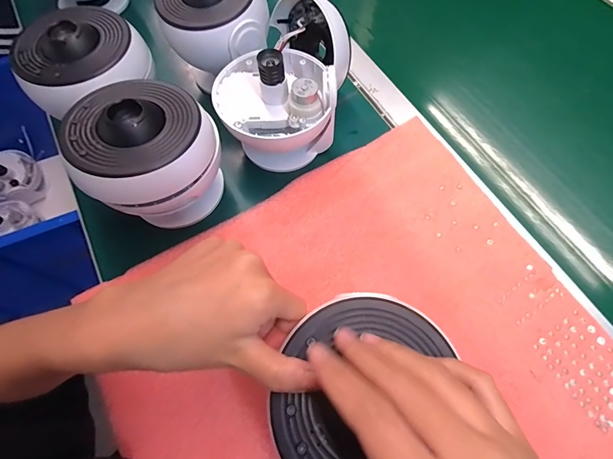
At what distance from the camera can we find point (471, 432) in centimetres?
13.4

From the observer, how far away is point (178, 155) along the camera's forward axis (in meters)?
0.274

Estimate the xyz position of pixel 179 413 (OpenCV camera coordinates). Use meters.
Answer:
(-0.099, 0.145, 0.295)

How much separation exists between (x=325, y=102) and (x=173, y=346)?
24.7cm

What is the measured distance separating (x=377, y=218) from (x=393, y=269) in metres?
0.055

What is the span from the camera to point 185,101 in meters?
0.297

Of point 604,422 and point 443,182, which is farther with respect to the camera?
point 443,182

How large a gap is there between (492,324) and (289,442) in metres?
0.214

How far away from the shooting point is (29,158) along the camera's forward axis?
0.861m

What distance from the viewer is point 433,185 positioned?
0.365 m

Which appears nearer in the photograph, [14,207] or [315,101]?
[315,101]

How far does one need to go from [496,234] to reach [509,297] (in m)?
0.062

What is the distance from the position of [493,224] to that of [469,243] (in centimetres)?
3.4

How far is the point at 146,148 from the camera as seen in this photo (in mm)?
273

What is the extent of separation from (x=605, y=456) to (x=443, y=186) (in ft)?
0.844

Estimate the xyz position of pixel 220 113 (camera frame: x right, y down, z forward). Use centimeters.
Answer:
(-8.2, -11.3, 33.8)

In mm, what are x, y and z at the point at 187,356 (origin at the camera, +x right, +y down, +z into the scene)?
(-60, 65, 190)

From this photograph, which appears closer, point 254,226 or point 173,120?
point 173,120

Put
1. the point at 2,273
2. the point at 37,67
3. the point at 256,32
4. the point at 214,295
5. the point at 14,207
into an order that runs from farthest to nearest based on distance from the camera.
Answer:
the point at 14,207
the point at 2,273
the point at 256,32
the point at 37,67
the point at 214,295

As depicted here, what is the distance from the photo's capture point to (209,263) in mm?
210

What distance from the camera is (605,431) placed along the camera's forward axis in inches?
10.68

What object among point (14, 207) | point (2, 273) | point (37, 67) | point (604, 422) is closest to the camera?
point (604, 422)

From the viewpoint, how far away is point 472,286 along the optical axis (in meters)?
0.323
